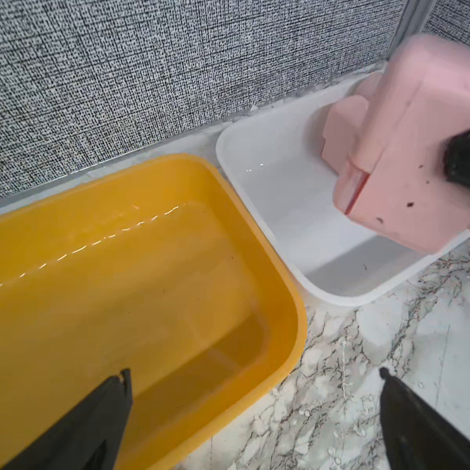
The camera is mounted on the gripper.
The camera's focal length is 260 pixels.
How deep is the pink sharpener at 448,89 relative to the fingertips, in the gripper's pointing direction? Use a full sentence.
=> Along the gripper's pointing direction, the pink sharpener at 448,89 lies ahead of the fingertips by 5 cm.
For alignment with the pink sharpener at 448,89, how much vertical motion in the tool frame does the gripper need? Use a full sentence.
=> In gripper coordinates, the vertical delta from the gripper's pointing axis to the pink sharpener at 448,89 is 9 cm up.
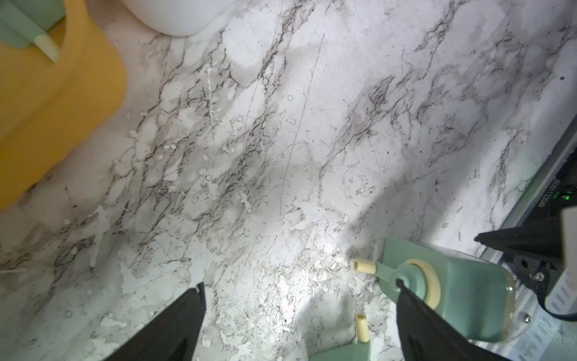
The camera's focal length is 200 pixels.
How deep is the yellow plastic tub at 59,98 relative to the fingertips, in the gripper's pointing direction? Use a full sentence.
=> Along the gripper's pointing direction, the yellow plastic tub at 59,98 lies ahead of the fingertips by 6 cm.
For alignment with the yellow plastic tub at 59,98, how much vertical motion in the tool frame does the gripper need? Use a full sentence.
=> In gripper coordinates, the vertical delta from the gripper's pointing axis to the yellow plastic tub at 59,98 is 8 cm up.
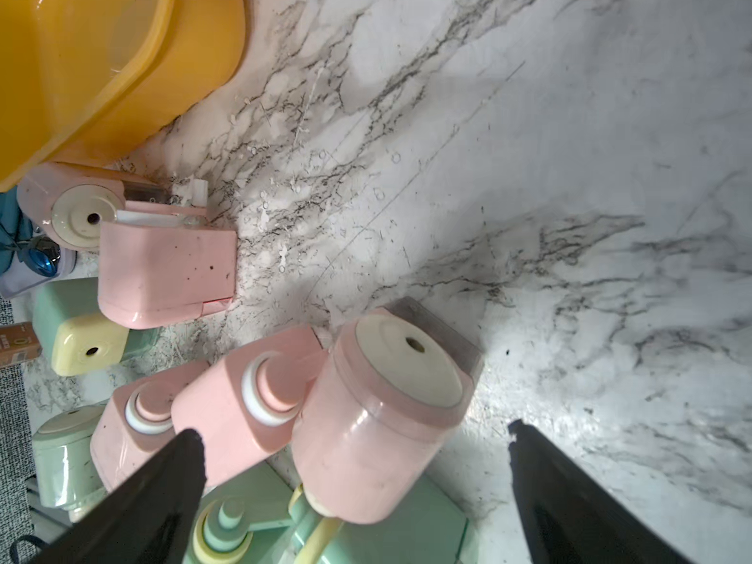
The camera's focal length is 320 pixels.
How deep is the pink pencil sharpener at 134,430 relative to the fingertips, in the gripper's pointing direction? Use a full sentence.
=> Along the gripper's pointing direction, the pink pencil sharpener at 134,430 lies ahead of the fingertips by 9 cm.
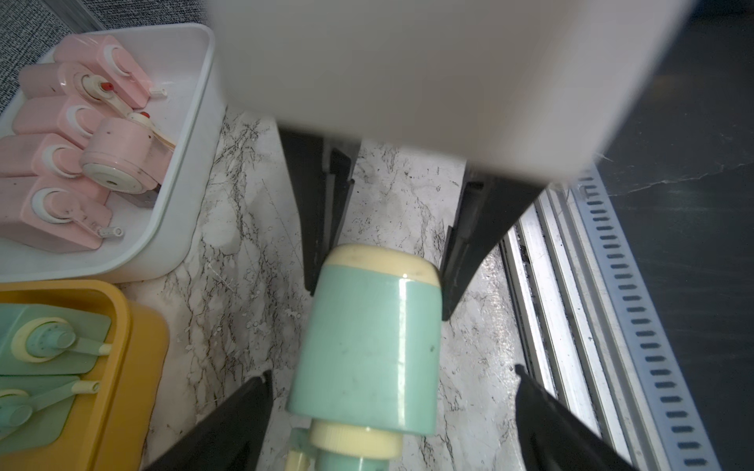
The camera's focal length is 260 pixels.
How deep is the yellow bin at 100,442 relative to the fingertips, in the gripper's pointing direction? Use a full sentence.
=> Along the gripper's pointing direction, the yellow bin at 100,442 lies ahead of the fingertips by 5 cm.
